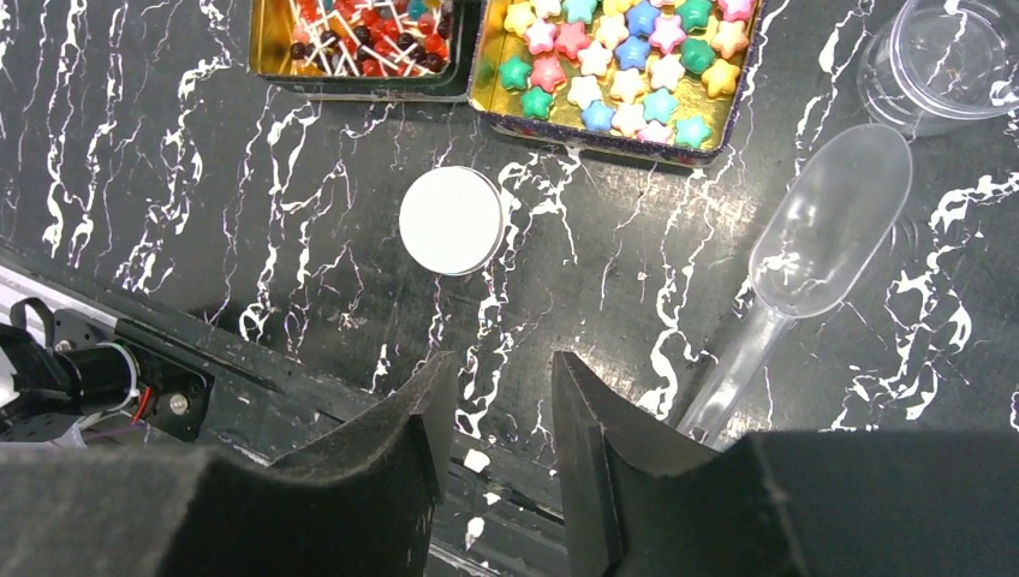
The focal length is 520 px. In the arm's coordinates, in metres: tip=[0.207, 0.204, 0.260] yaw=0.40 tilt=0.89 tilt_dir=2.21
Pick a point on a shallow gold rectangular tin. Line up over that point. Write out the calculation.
Shallow gold rectangular tin: at (504, 96)
Spot straight below the gripper: (599, 312)
Gap right in the image: about -0.067 m
Gap up in the image: about 0.160 m
Image right, in the arm's axes = (cos(yaw), sin(yaw)) = (cos(0.40), sin(0.40)) = (0.921, 0.389)
Image up, in the arm's axes = (-sin(yaw), cos(yaw)) = (-0.389, 0.921)
Move = gap right * image right + gap up * image up = -0.067 * (0.921, 0.389) + 0.160 * (-0.389, 0.921) = (-0.124, 0.121) m
Target = tip + move = (0.207, 0.204) + (-0.124, 0.121) = (0.083, 0.325) m
Distance to move = sqrt((-0.124)^2 + 0.121^2) = 0.173 m
Lined up before moving (within 0.02 m)? 0.173 >= 0.02, so no
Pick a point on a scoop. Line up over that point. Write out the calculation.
Scoop: at (840, 209)
Spot straight below the gripper: (599, 312)
Gap right in the image: about 0.158 m
Gap up in the image: about 0.067 m
Image right, in the arm's axes = (cos(yaw), sin(yaw)) = (cos(0.40), sin(0.40)) = (0.921, 0.389)
Image up, in the arm's axes = (-sin(yaw), cos(yaw)) = (-0.389, 0.921)
Move = gap right * image right + gap up * image up = 0.158 * (0.921, 0.389) + 0.067 * (-0.389, 0.921) = (0.119, 0.123) m
Target = tip + move = (0.207, 0.204) + (0.119, 0.123) = (0.326, 0.327) m
Distance to move = sqrt(0.119^2 + 0.123^2) = 0.171 m
Lined up before moving (within 0.02 m)? 0.171 >= 0.02, so no
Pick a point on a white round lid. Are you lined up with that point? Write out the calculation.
White round lid: at (451, 209)
Spot straight below the gripper: (599, 312)
Gap right in the image: about -0.110 m
Gap up in the image: about 0.078 m
Image right, in the arm's axes = (cos(yaw), sin(yaw)) = (cos(0.40), sin(0.40)) = (0.921, 0.389)
Image up, in the arm's axes = (-sin(yaw), cos(yaw)) = (-0.389, 0.921)
Move = gap right * image right + gap up * image up = -0.110 * (0.921, 0.389) + 0.078 * (-0.389, 0.921) = (-0.132, 0.029) m
Target = tip + move = (0.207, 0.204) + (-0.132, 0.029) = (0.075, 0.233) m
Distance to move = sqrt((-0.132)^2 + 0.029^2) = 0.135 m
Lined up (within 0.02 m)? 0.135 >= 0.02, so no
